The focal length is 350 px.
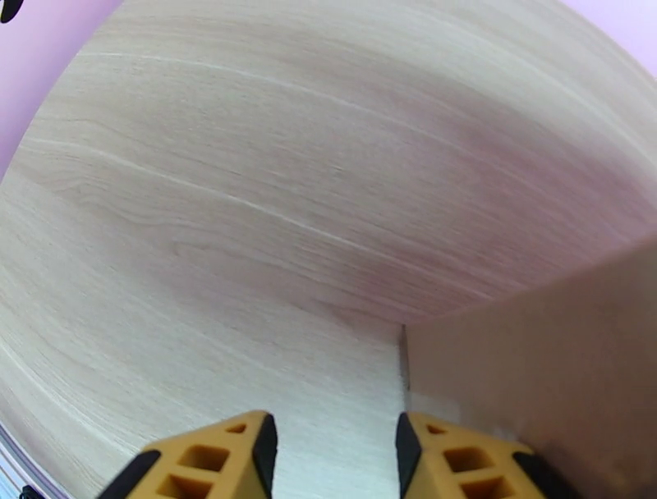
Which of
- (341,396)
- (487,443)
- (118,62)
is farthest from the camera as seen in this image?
(118,62)

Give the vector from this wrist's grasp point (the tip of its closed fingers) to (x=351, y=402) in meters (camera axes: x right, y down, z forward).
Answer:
(0.008, 0.034, 0.090)

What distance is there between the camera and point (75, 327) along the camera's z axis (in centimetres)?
18.0

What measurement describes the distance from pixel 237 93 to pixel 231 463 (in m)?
0.23

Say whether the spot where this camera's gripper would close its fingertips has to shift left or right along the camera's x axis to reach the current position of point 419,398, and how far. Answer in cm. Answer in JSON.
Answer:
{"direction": "right", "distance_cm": 4.2}

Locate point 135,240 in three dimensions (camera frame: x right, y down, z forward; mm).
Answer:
(-126, -9, 193)

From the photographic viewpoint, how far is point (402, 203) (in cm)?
20.3

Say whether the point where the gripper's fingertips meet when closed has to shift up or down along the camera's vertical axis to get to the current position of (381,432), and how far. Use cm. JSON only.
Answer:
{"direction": "down", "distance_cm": 5.3}

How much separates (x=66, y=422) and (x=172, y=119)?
0.780 feet

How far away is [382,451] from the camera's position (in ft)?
0.57

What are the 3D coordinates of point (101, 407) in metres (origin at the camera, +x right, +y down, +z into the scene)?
(-0.155, 0.102, 0.171)

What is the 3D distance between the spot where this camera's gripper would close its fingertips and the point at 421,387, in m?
0.08

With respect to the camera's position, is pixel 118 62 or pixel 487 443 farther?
pixel 118 62

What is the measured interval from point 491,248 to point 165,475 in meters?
0.20

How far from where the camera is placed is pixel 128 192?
19.9 centimetres

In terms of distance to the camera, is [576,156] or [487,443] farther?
[576,156]

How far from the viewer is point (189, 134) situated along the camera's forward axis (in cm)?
20.8

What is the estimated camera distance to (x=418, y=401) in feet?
0.53

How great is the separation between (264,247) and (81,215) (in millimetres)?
144

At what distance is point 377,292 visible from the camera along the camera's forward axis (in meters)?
0.19

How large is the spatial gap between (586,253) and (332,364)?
20.0 cm

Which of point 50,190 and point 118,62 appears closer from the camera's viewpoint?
point 50,190

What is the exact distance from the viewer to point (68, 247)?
0.624ft

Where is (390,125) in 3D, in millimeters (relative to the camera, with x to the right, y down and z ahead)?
(38, -85, 214)

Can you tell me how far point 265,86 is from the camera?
21.7 centimetres

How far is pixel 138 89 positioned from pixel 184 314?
183mm

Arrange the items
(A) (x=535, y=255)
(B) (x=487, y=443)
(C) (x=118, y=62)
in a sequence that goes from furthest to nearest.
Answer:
(C) (x=118, y=62) → (A) (x=535, y=255) → (B) (x=487, y=443)
